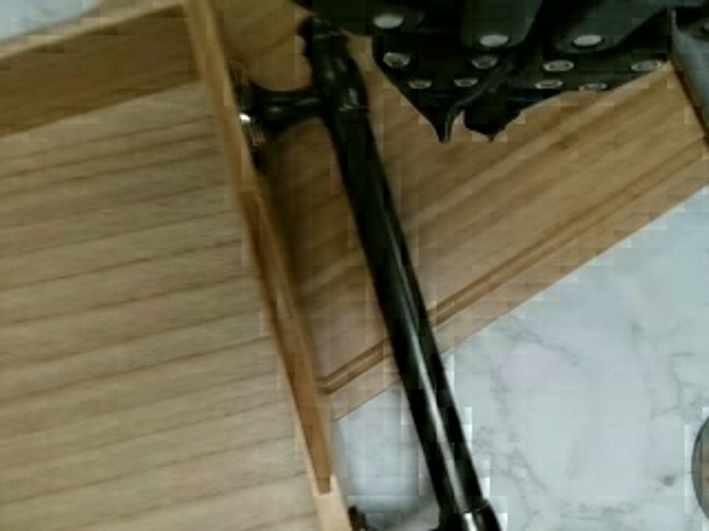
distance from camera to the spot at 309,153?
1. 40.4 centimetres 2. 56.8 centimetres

1

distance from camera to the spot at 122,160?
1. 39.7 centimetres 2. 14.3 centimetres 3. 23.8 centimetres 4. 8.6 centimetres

1

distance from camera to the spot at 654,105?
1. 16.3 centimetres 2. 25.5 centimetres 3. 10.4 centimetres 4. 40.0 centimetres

4

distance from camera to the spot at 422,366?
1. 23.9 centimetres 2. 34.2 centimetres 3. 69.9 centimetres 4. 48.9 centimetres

2

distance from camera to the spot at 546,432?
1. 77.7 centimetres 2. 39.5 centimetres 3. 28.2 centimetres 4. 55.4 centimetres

2

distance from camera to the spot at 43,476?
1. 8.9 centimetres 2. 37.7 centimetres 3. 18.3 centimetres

2

